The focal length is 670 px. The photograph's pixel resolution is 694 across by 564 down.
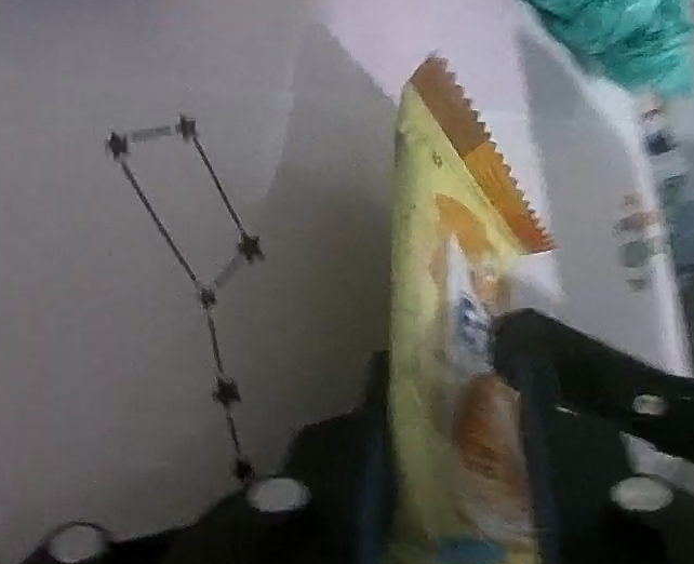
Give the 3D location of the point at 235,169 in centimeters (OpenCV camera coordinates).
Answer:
(-2.2, -2.2, 12.9)

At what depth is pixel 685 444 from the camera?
0.445 ft

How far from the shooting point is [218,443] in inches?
4.53

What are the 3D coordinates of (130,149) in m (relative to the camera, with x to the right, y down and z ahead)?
(-0.039, -0.022, 0.113)

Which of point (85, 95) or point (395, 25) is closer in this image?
point (85, 95)

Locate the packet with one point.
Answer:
(450, 387)

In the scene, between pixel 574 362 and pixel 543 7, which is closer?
pixel 574 362

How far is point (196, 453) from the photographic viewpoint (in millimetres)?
111

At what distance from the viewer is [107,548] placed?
72 mm

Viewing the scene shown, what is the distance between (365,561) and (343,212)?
8.7 cm

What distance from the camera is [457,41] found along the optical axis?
0.635ft

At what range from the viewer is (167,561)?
71 mm

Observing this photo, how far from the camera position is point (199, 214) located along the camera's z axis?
121mm

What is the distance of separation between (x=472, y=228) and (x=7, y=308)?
3.80 inches

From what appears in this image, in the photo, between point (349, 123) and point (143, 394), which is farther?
point (349, 123)

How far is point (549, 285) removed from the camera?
0.199 meters

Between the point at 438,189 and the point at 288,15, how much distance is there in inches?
2.18

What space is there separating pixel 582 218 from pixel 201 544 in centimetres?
19.3
